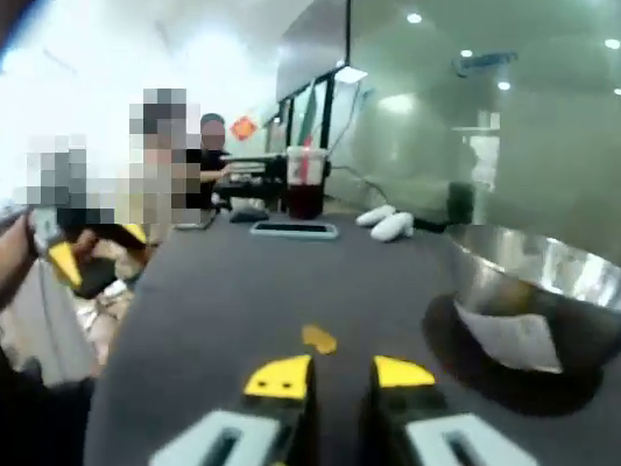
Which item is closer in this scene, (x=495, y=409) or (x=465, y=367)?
(x=495, y=409)

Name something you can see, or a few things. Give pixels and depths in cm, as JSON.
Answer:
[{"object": "stainless steel bowl", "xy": [545, 295], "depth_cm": 6.8}]

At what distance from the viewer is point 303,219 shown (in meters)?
0.631

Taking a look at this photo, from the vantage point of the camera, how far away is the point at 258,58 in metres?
2.381

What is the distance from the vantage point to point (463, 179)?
60.0 centimetres

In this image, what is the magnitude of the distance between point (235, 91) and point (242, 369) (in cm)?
315.1

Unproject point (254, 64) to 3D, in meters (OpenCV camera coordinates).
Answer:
(-0.745, -2.035, 2.412)

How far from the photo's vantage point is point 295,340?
0.175 meters

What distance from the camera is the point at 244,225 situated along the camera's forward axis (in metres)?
0.538

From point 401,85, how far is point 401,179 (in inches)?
15.47

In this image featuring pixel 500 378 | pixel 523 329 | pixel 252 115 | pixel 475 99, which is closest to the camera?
pixel 523 329

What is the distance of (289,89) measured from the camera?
2.942 ft

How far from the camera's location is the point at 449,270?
31.9cm

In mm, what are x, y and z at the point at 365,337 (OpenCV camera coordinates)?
(42, 84, 180)

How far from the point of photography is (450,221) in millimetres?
654

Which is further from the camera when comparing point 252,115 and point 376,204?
point 252,115

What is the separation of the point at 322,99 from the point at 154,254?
781 mm

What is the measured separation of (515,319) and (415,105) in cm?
87.1
